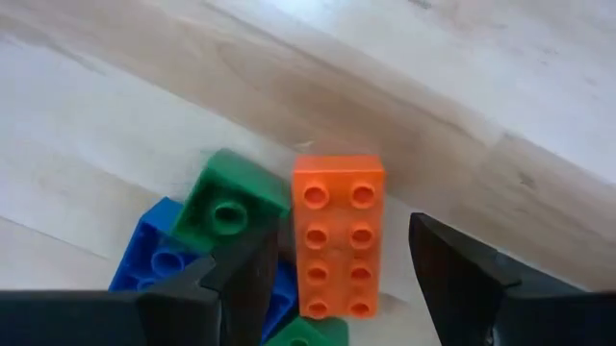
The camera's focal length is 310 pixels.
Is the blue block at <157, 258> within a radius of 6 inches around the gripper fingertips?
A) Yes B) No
A)
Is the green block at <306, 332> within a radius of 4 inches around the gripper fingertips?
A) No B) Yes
B)
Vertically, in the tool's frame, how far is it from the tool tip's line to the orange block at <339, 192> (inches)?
0.5 inches up
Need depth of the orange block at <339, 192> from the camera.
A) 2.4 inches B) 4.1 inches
B)
